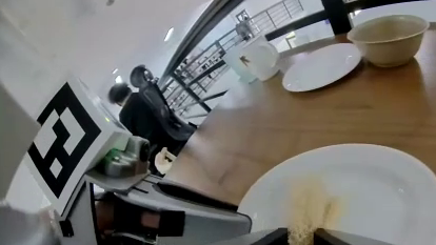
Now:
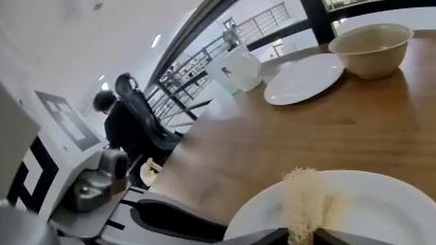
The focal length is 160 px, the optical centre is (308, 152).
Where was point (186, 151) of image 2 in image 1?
[203, 139]
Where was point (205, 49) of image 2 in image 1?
[218, 42]
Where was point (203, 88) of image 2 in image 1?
[216, 81]
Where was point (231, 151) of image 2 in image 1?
[249, 136]
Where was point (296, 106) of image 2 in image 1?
[314, 93]
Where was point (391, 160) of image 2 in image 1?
[405, 142]
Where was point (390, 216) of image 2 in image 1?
[404, 191]
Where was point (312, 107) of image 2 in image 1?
[329, 94]
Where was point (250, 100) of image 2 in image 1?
[266, 89]
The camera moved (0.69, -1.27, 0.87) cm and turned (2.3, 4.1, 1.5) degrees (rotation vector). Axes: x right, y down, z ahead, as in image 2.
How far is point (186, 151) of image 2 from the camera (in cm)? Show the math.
Same point in image 1: (203, 139)
Lens distortion: too large to triangulate
Estimated depth ~ 31.6 cm
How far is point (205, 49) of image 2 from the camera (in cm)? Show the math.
Same point in image 1: (218, 42)
Lens distortion: too large to triangulate
Estimated depth ~ 316.1 cm
